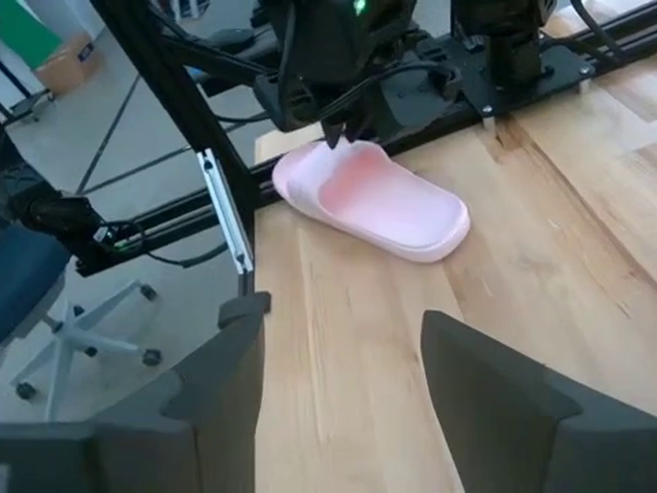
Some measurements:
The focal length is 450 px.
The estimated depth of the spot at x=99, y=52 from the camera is 5.537 meters.
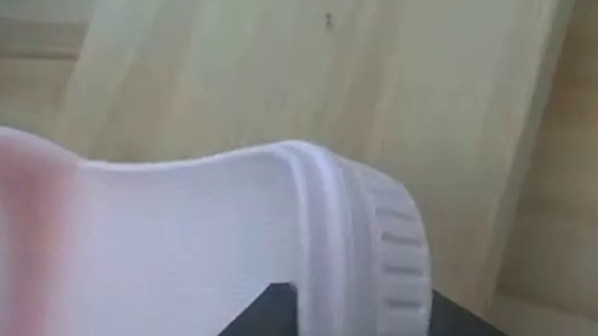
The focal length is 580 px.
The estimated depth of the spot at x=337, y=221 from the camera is 0.097 meters.
